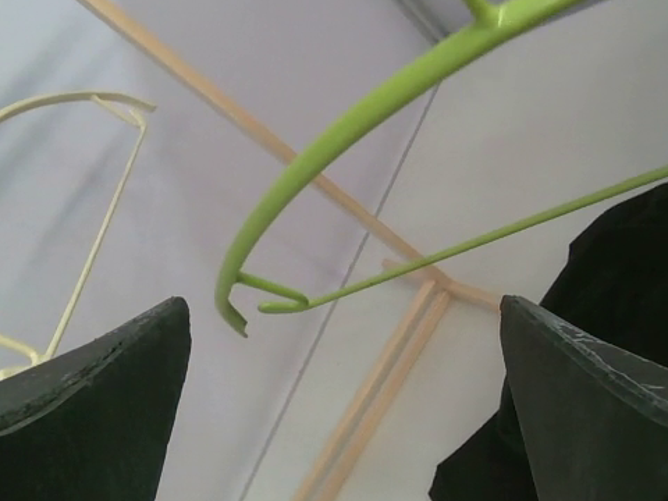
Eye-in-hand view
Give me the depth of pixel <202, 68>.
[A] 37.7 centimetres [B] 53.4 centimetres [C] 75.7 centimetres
C
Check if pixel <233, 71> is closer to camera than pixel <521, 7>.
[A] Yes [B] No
B
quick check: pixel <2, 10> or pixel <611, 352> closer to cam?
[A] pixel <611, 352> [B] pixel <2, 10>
A
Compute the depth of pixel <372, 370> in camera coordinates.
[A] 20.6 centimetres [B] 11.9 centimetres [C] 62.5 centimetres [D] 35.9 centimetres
C
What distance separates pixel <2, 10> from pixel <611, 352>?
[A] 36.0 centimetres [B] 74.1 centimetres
B
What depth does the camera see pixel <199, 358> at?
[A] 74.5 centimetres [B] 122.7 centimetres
A
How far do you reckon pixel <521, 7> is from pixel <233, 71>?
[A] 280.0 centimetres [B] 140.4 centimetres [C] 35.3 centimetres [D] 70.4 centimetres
D
